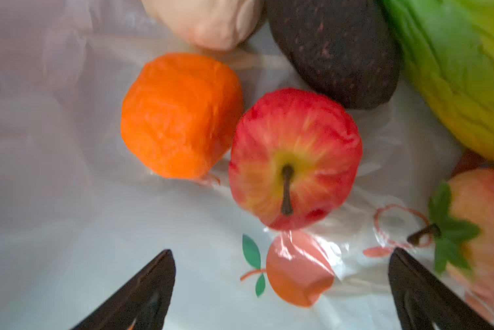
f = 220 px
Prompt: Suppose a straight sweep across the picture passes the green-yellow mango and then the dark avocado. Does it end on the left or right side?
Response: left

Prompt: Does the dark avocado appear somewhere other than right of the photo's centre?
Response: no

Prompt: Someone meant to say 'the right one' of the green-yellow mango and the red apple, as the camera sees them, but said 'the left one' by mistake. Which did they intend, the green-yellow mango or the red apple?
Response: the green-yellow mango

